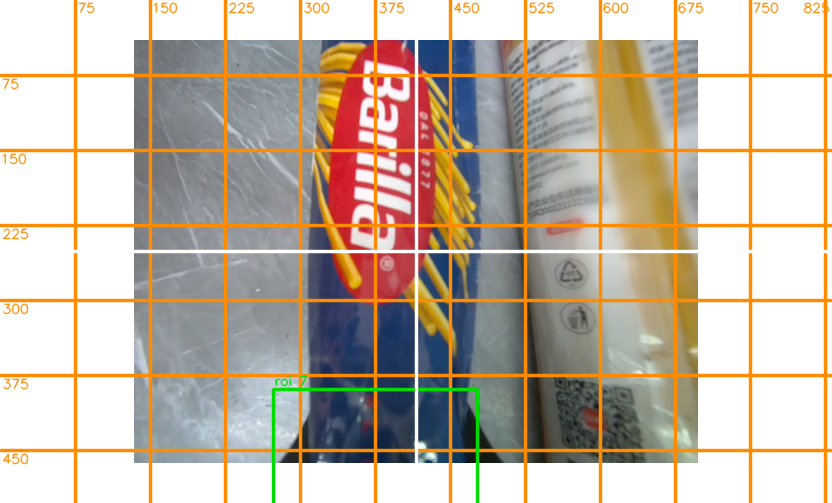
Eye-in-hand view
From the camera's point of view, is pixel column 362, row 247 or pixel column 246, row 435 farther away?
pixel column 246, row 435
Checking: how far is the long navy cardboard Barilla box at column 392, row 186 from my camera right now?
about 6.6 cm
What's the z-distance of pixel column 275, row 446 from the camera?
about 10.0 cm
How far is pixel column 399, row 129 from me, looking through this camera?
about 7.2 cm
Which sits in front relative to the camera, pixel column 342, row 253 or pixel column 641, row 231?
pixel column 342, row 253
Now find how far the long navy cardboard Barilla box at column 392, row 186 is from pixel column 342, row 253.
about 2.2 cm
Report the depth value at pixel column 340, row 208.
about 6.5 cm
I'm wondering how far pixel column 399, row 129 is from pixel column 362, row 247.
about 3.7 cm
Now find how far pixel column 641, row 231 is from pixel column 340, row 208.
about 10.5 cm
